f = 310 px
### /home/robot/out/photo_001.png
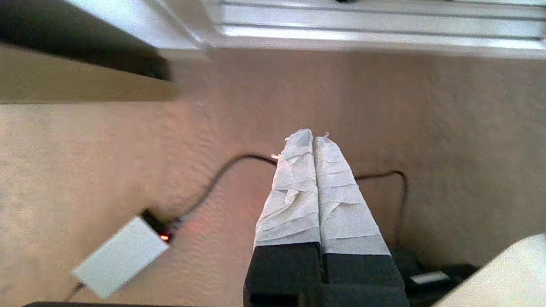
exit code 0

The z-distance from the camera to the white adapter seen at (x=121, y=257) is 72.1 cm.
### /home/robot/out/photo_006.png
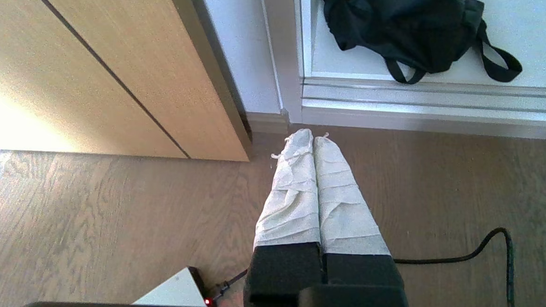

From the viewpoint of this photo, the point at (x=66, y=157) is 85.2 cm away.
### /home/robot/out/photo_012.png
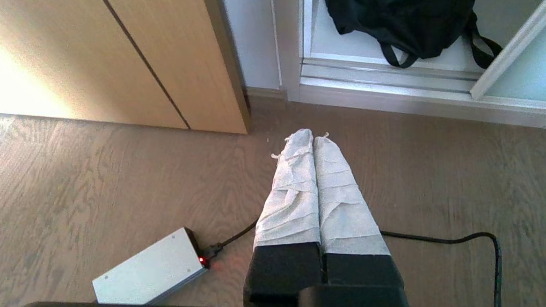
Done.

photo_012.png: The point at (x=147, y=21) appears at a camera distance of 48.4 cm.
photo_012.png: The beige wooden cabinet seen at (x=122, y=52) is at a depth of 56.2 cm.
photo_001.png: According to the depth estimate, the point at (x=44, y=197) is 74.1 cm from the camera.
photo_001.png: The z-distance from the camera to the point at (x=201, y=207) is 77.0 cm.
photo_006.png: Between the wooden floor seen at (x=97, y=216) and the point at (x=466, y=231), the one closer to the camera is the point at (x=466, y=231).
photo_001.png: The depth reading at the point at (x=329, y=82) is 74.2 cm.
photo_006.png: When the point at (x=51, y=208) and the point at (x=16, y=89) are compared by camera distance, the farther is the point at (x=51, y=208).
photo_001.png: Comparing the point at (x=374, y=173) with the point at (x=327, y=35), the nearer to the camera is the point at (x=327, y=35).
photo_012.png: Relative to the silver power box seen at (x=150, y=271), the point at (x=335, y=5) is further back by 14.6 cm.
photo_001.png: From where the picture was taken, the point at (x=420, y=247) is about 82.8 cm away.
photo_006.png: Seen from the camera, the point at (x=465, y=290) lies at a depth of 61.0 cm.
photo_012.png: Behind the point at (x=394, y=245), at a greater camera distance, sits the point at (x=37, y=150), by 17.8 cm.
